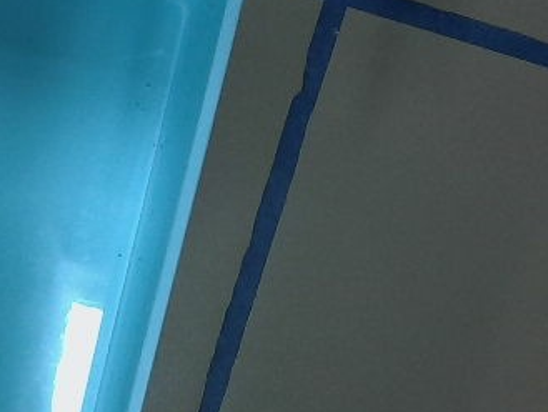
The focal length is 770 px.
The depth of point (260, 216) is 33.9 cm.
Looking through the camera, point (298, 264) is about 34.5 cm away.
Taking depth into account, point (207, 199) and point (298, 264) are 5.0 cm apart.
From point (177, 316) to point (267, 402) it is 5.8 cm.
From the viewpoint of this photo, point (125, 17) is 31.3 cm away.
